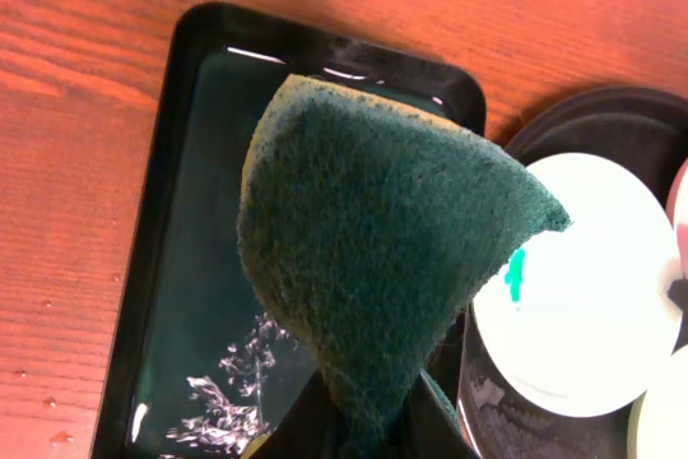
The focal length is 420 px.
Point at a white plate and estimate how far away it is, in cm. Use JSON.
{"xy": [577, 339], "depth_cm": 30.9}
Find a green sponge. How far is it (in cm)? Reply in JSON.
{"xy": [391, 205], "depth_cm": 7.0}
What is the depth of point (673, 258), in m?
0.321
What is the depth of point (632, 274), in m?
0.325
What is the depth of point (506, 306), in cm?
29.5
